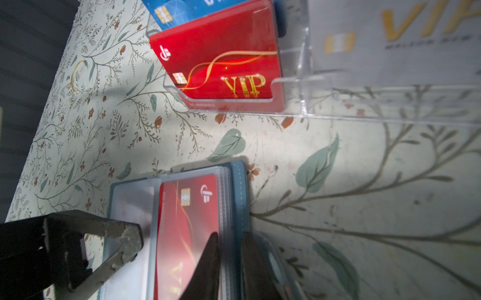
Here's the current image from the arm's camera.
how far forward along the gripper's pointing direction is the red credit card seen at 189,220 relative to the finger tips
Approximately 17 millimeters
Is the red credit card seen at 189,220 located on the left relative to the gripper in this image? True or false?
True
